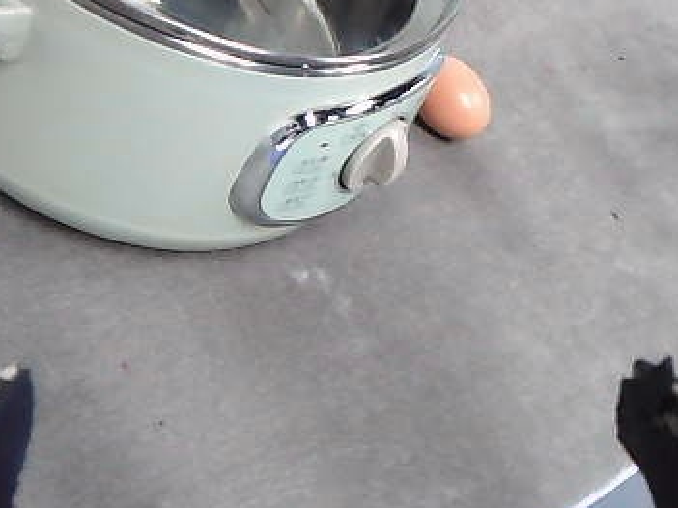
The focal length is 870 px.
From this photo, how wide is the knob at (379, 159) in millimetres? No need to be exact. Leave out the unit.
=> 36
